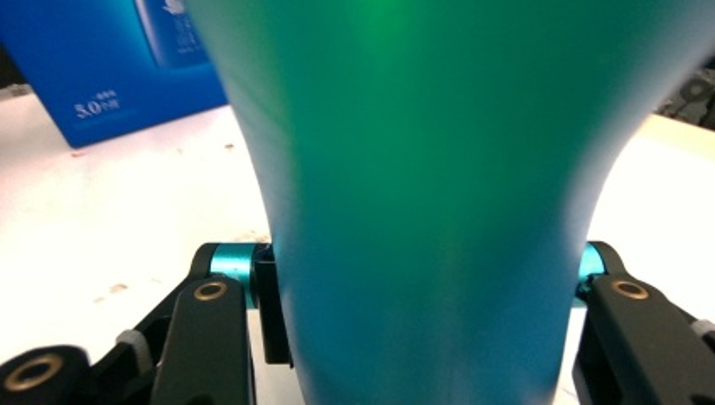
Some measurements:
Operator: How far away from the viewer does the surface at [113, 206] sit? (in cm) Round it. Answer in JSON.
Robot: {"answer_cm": 25}
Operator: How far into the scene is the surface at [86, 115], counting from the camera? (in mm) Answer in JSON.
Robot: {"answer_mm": 311}
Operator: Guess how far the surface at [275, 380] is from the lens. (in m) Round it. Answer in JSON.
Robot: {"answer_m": 0.15}
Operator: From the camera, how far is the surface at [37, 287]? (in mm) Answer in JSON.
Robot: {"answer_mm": 197}
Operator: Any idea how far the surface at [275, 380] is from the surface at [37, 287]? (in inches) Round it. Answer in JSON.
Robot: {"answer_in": 6}
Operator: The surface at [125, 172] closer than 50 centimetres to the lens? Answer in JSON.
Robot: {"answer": true}
